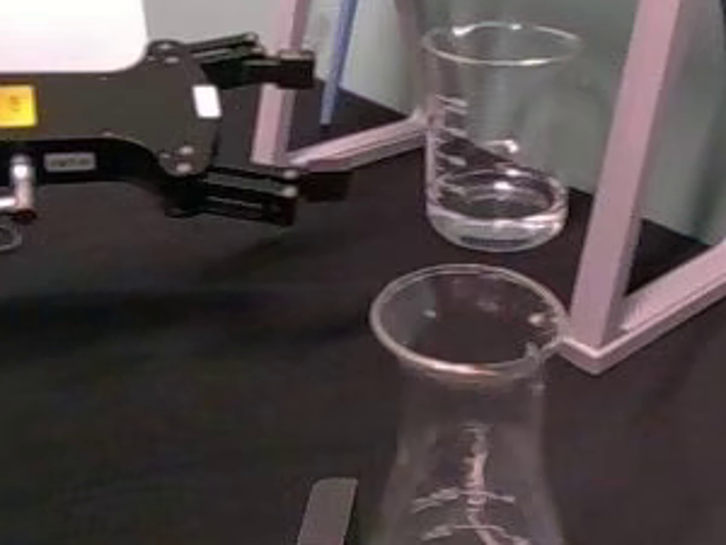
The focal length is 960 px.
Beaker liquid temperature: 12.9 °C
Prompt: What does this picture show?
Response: A black robot gripper near a glass beaker and a conical flask on a dark surface, with a pale frame behind.

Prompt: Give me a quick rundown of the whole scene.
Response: A black two-fingered gripper comes in from the left over a dark tabletop. On the right there's a clear beaker holding some clear liquid, with a clear conical flask in front of it. Pale pinkish frame pieces stand around the glassware.

Prompt: pixel column 315, row 233 further from lens than the flask at column 465, row 521
Format: JSON
Response: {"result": true}

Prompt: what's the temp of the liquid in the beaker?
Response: 12.9 °C

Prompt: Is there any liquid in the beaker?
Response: Yes, a little clear liquid.

